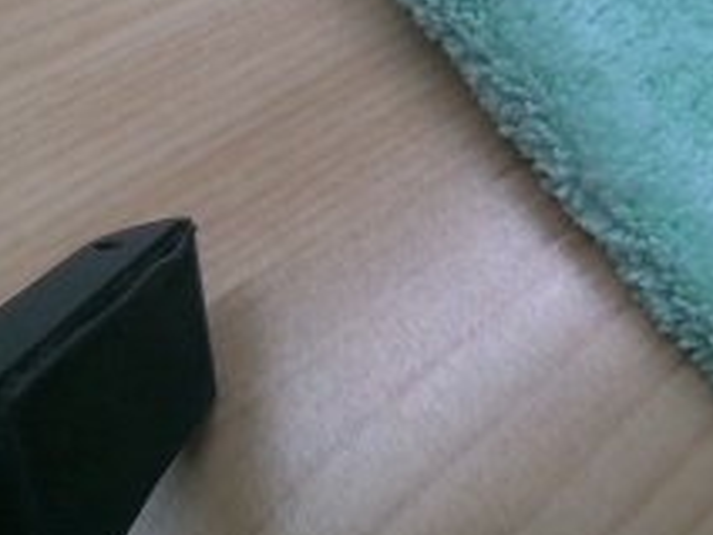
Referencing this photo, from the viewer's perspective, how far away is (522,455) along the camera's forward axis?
0.303 feet

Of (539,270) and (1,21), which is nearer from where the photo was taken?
(539,270)

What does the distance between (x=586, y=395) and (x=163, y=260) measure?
2.17 inches

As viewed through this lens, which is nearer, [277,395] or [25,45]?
[277,395]

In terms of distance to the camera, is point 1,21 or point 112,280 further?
point 1,21

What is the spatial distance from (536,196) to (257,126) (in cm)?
4.5

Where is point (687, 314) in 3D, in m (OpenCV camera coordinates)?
(0.041, 0.006, 0.086)

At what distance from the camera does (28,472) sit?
64 millimetres

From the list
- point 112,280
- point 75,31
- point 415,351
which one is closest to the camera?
point 112,280

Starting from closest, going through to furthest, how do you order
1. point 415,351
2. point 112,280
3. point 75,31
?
point 112,280 → point 415,351 → point 75,31

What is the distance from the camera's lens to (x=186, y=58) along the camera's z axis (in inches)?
4.90

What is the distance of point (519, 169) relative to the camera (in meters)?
0.106

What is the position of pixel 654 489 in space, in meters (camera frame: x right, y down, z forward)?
(0.038, 0.029, 0.088)

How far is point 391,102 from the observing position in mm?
116

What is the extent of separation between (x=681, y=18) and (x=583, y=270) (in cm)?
4.0

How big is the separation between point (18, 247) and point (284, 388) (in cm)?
4.5

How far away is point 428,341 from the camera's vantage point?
0.100m

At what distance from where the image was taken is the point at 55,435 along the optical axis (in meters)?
0.067

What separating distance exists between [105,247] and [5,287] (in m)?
0.034

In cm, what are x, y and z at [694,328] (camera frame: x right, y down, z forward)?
(4.2, 0.8, 8.5)

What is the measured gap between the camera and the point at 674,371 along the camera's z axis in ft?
0.299

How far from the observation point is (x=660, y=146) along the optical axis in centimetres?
9.2

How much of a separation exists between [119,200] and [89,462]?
0.175ft
